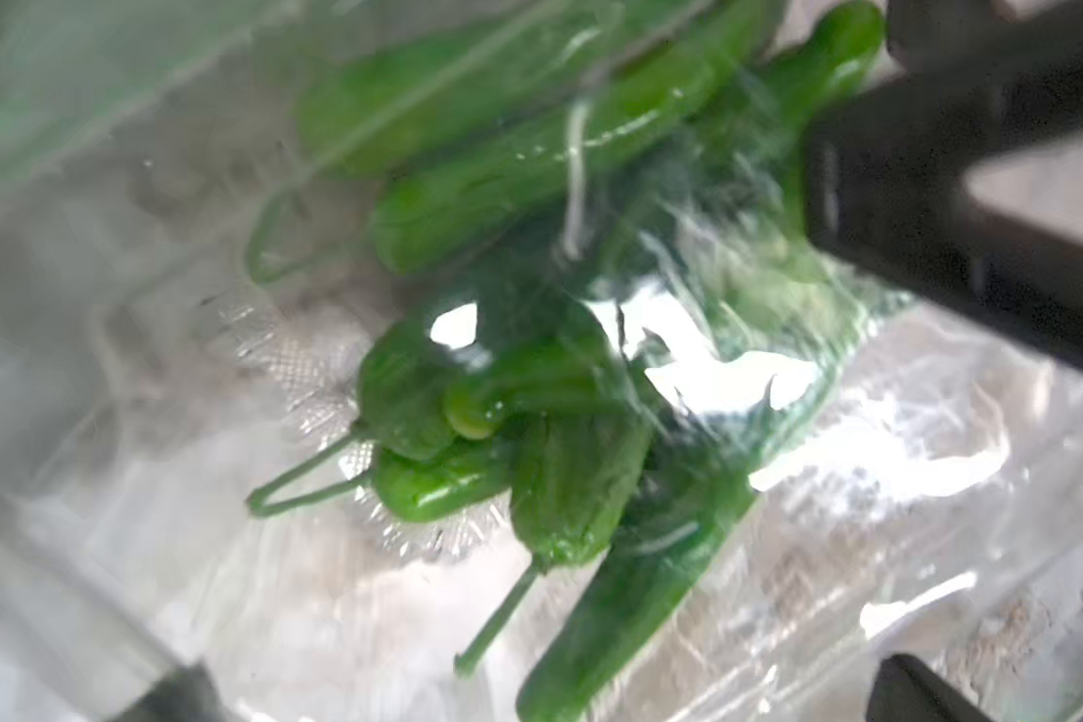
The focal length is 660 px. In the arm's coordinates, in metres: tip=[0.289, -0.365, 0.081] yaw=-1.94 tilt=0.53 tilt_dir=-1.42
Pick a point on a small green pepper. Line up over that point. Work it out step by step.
Small green pepper: pixel (461, 197)
Where the gripper would land: (427, 499)
Gap right in the picture: about -0.001 m
Gap up in the picture: about 0.065 m
Picture right, in the arm's axes = (cos(yaw), sin(yaw)) = (cos(-1.94), sin(-1.94)) = (-0.361, -0.933)
Picture up, in the arm's axes = (-sin(yaw), cos(yaw)) = (0.933, -0.361)
Move = gap right * picture right + gap up * picture up = -0.001 * (-0.361, -0.933) + 0.065 * (0.933, -0.361) = (0.061, -0.023) m
Target = tip + move = (0.289, -0.365) + (0.061, -0.023) = (0.350, -0.388) m
Distance to move = sqrt(0.061^2 + (-0.023)^2) = 0.065 m
Already lined up (within 0.02 m)? 0.065 >= 0.02, so no
